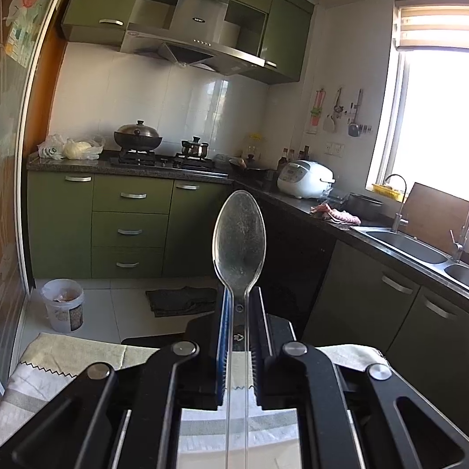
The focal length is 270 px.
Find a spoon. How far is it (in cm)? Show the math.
Pixel: (240, 236)
Edge pixels: (214, 266), (262, 266)
Apparent size = 262 - 214 = 48 px
Physical size ≈ 2.5 cm
Depth = focal length × physical size / apparent size = 270 × 2.5 / 48 = 14.1 cm
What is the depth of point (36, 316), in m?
1.154
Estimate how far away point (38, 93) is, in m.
1.134
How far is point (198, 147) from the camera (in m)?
1.804
